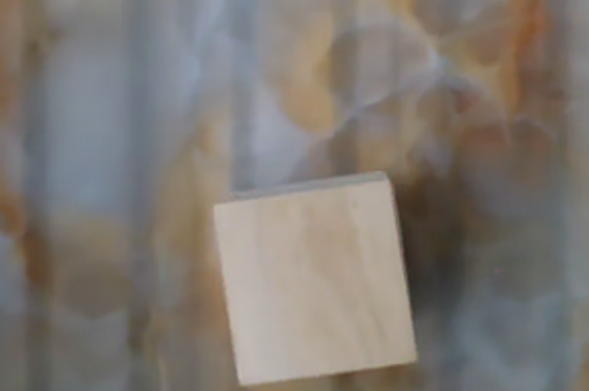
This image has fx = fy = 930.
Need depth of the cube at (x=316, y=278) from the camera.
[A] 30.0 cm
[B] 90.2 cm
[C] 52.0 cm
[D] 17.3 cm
[A] 30.0 cm
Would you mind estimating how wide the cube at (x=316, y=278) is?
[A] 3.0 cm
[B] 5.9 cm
[B] 5.9 cm
